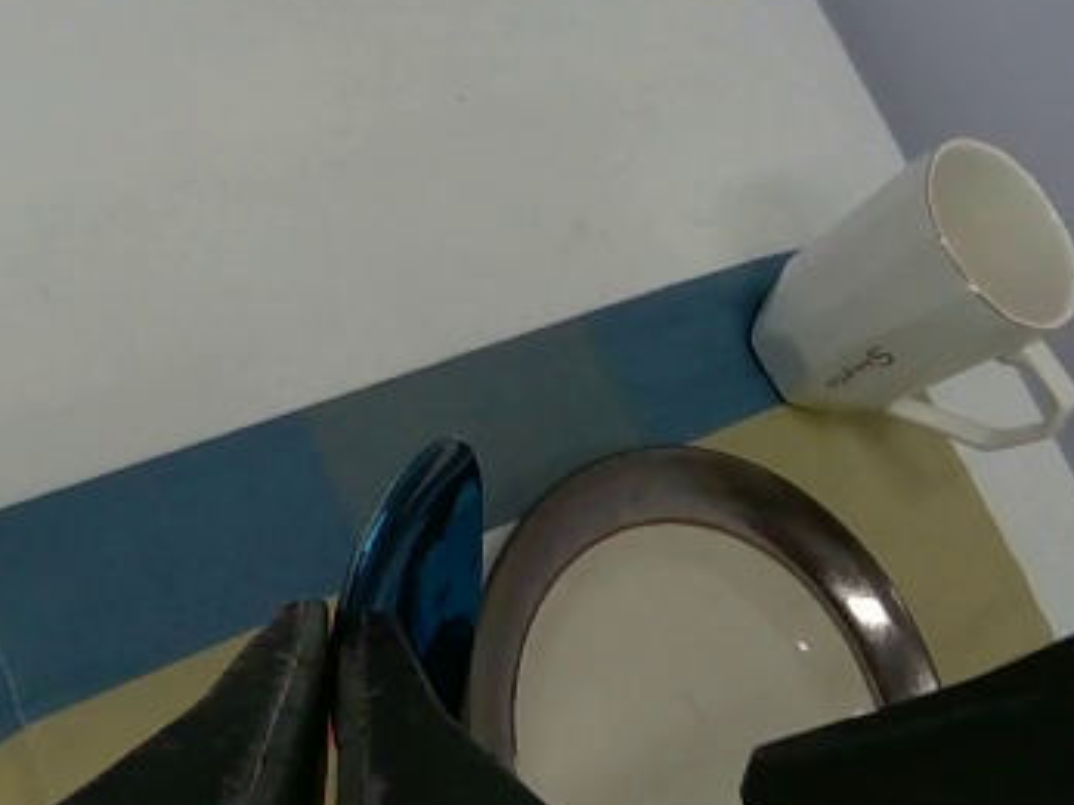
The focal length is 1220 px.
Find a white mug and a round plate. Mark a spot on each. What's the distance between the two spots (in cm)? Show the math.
White mug: pixel (942, 277), depth: about 44.3 cm
Round plate: pixel (666, 484), depth: about 45.3 cm
Difference in the image plane: about 12.6 cm
Depth difference = 45.3 - 44.3 = 1.0 cm
Distance = sqrt(difference in the image plane^2 + depth difference^2) = sqrt(12.6^2 + 1.0^2) = 12.6 cm
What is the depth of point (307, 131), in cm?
46.9
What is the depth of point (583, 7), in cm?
57.0
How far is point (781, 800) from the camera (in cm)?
19.5
